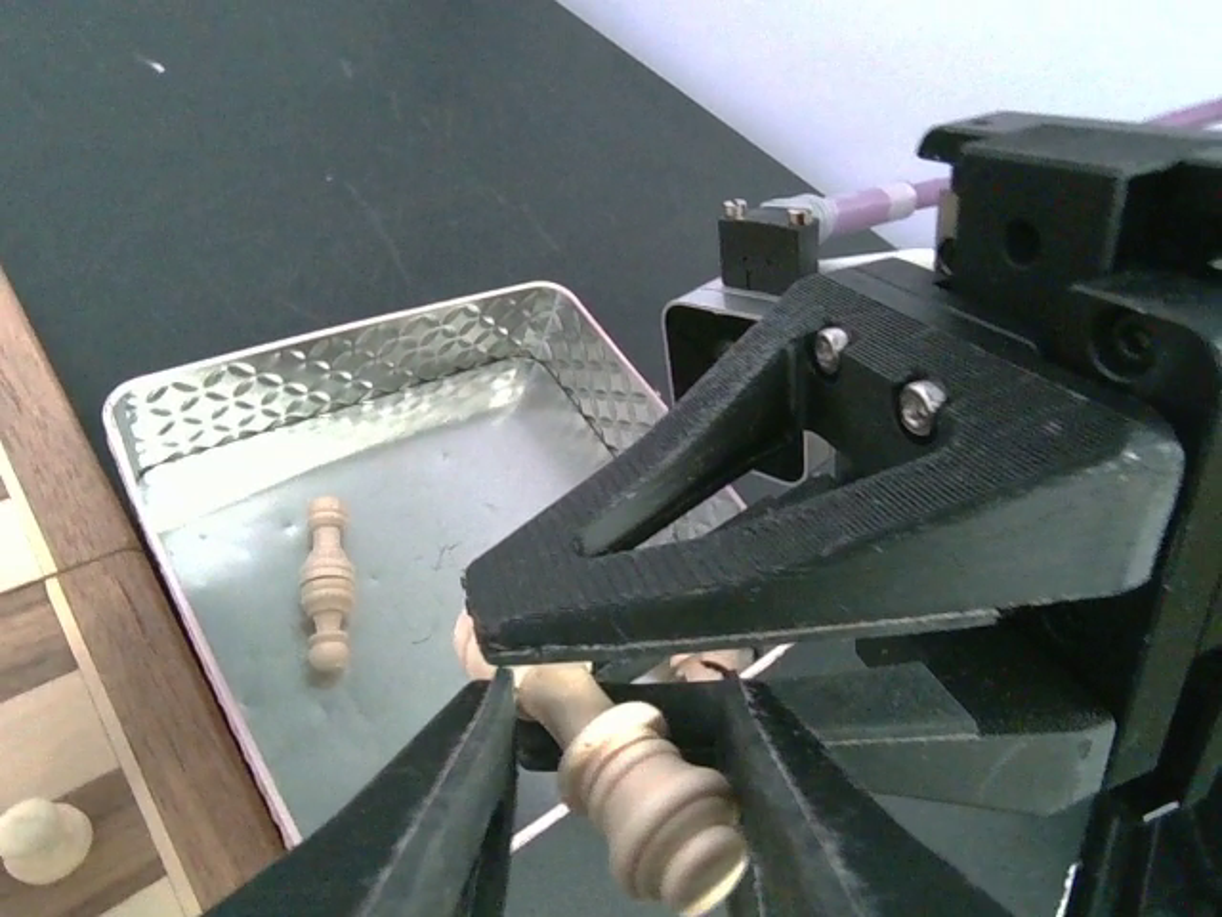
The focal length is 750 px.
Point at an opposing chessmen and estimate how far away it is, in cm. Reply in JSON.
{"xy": [329, 577], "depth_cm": 23.8}
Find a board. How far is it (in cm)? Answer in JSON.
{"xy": [111, 725], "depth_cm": 19.0}
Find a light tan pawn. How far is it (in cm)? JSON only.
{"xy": [663, 810], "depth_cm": 7.6}
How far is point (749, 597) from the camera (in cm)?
8.5
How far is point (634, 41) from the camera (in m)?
0.61
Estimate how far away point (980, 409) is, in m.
0.09
